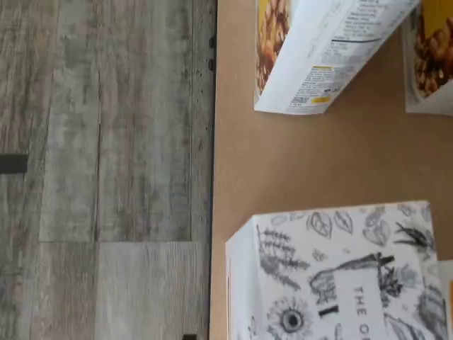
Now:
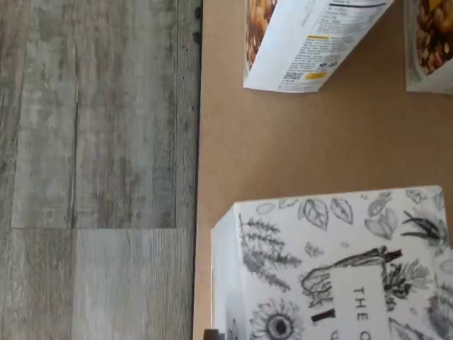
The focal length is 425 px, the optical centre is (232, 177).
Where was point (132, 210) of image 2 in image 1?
[151, 224]
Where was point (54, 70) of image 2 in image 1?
[78, 94]
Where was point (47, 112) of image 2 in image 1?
[72, 134]
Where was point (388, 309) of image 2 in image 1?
[383, 306]
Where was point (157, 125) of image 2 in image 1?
[173, 145]
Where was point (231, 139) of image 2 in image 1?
[243, 158]
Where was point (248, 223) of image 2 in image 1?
[264, 232]
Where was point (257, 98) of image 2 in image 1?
[267, 120]
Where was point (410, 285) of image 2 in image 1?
[401, 286]
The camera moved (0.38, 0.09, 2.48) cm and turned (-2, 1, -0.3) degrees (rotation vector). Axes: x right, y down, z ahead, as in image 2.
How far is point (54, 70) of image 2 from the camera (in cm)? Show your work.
In image 1: (78, 94)
Lens distortion: small
With the camera's turn undone = (78, 94) rotated by (2, -1, 0.3) degrees = (69, 77)
Disparity in x = 69 − 54 = 15 px
Pixels from centre = 69 − 232 = -163 px
Depth = (focal length × move right − pixels from centre × move ahead) ÷ disparity = (425 × 0.38 − (-163) × 2.48) ÷ 15 = (161.5 − (-404.24)) ÷ 15 = 565.74 ÷ 15 = 37.7 cm
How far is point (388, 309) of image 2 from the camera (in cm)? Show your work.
In image 1: (383, 306)
Lens distortion: small
With the camera's turn undone = (383, 306) rotated by (2, -1, 0.3) degrees = (373, 290)
Disparity in y = 290 − 309 = -19 px
Pixels from centre = 290 − 177 = 113 px
Depth = (focal length × move down − pixels from centre × move ahead) ÷ disparity = (425 × 0.09 − 113 × 2.48) ÷ (-19) = (38.25 − 280.24) ÷ (-19) = -241.99 ÷ (-19) = 12.7 cm
